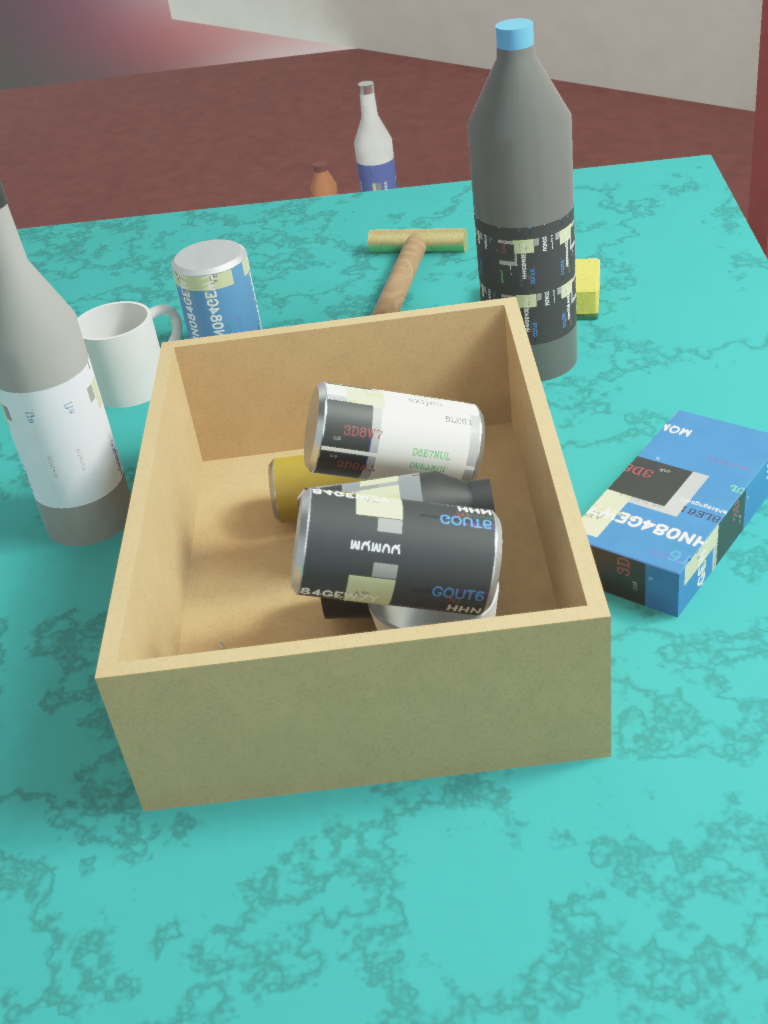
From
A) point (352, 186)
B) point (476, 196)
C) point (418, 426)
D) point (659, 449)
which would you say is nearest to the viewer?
point (418, 426)

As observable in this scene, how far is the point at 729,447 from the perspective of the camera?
0.943m

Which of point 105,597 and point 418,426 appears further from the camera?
point 105,597

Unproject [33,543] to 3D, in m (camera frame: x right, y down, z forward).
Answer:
(-0.295, 0.027, 1.021)

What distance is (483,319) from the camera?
101.3cm

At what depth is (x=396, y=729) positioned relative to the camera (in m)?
0.742

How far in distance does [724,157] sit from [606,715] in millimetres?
3463

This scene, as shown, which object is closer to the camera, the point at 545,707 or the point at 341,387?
the point at 545,707

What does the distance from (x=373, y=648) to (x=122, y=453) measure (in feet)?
1.627

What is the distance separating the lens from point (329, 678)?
713 millimetres

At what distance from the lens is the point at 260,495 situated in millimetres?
1033

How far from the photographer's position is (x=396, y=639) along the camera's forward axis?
27.56 inches

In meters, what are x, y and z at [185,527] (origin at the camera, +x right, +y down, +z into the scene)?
(-0.159, 0.012, 0.969)

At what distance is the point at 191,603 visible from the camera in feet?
3.051

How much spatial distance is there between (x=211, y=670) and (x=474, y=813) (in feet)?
0.608

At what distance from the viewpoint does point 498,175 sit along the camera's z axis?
3.332 feet

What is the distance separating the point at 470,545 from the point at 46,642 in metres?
0.373
